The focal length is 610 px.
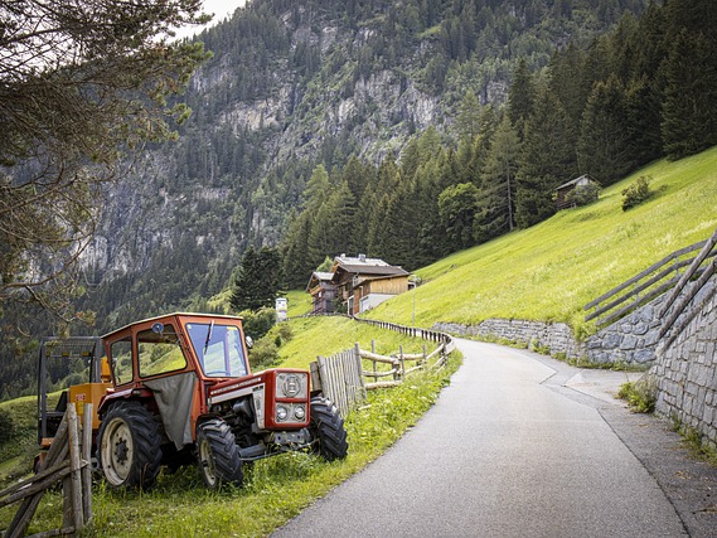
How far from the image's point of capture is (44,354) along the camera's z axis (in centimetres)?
1334

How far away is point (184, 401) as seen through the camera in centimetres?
891

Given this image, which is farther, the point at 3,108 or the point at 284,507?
the point at 3,108

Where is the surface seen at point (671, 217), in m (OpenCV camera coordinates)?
(19.05, -3.15, 36.78)

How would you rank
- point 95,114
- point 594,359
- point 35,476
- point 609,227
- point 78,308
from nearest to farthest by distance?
point 35,476, point 95,114, point 78,308, point 594,359, point 609,227

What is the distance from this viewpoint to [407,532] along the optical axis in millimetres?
6048

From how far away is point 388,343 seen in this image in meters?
40.3

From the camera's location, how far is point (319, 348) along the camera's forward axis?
4855 cm

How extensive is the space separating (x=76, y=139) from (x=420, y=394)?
32.1 feet

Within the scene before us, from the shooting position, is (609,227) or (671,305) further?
(609,227)

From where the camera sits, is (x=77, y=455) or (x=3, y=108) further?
(x=3, y=108)

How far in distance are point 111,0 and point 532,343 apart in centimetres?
2553

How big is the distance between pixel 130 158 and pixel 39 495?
287 inches

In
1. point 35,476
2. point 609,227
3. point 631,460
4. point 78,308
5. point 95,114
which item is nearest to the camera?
point 35,476

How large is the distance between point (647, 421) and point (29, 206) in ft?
40.2

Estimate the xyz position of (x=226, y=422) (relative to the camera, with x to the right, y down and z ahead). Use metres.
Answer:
(-1.85, 2.15, 8.51)

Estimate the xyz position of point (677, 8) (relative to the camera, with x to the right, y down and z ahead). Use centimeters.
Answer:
(4048, -3311, 7658)

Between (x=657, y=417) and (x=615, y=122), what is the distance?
7084 centimetres

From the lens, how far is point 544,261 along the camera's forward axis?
4634cm

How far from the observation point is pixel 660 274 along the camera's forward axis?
21.1 meters

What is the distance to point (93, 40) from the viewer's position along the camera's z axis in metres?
9.95

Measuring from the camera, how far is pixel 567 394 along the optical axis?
1617 centimetres

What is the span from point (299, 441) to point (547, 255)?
44558 mm
